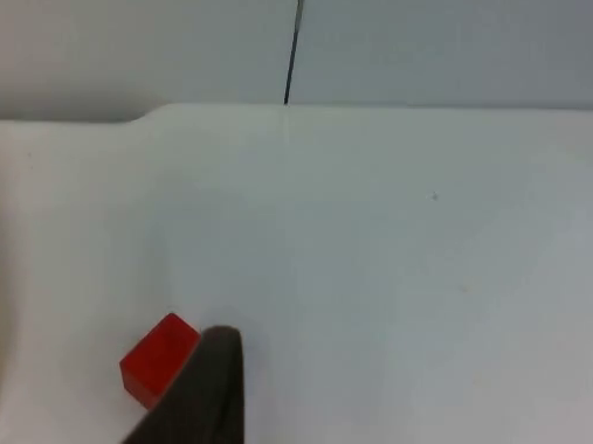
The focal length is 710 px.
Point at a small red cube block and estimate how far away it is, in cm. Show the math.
Location: (152, 365)
Endpoints: (129, 393), (185, 323)
Apparent span = sqrt((185 - 129)^2 + (393 - 323)^2) = 90 px
Physical span ≈ 6.0 cm
Distance from the camera = focal length * physical span / apparent span = 710 * 6.0 / 90 = 47.3 cm
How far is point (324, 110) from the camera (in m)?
0.693
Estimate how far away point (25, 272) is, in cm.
55.6
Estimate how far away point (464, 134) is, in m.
0.690
